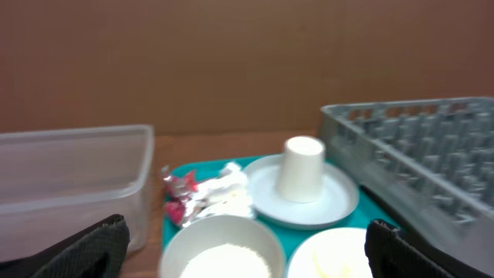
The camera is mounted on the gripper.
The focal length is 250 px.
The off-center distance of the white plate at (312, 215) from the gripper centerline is 10 centimetres right.
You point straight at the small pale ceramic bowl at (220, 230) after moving 3 centimetres left and 16 centimetres down.
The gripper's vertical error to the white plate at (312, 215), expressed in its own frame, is 19 centimetres down.
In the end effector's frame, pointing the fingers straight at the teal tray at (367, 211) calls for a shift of 18 centimetres right and 19 centimetres down.
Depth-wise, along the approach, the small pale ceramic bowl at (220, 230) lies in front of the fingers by 15 centimetres.
